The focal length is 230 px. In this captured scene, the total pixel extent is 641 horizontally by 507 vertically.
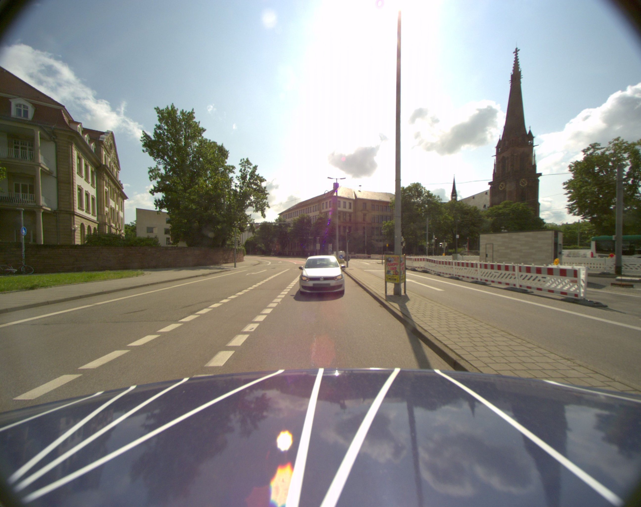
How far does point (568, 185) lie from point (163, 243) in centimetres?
10293

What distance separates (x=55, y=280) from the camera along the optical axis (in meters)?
12.5

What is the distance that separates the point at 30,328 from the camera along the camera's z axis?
558cm

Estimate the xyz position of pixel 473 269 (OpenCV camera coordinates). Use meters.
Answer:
(7.89, 0.70, 11.69)

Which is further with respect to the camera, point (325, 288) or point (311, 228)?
point (311, 228)

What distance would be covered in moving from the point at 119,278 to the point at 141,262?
9.19m

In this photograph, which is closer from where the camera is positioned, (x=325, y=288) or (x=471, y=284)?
(x=325, y=288)

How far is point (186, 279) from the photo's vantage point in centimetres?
1540

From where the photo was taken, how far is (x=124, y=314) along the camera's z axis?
6.63 metres

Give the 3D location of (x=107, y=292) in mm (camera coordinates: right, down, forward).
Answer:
(-9443, 1625, 9903)

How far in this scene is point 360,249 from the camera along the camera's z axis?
221 feet

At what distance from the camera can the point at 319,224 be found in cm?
6442

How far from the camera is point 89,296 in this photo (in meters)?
9.09

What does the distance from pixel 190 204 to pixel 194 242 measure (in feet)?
20.8

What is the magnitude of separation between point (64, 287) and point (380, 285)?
588 inches

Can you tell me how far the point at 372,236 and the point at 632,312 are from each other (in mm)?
72529

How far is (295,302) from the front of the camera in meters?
7.67

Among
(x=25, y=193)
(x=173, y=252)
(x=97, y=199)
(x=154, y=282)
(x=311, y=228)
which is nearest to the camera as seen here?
(x=154, y=282)

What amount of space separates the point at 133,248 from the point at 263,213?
1541 centimetres

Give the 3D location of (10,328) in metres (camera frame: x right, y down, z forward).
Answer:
(-7.80, 1.81, 5.64)

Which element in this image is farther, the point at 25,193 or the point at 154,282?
the point at 25,193

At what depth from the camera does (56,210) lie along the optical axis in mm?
25480

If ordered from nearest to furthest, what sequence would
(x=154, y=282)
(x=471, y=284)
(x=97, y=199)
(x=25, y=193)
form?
(x=471, y=284) → (x=154, y=282) → (x=25, y=193) → (x=97, y=199)
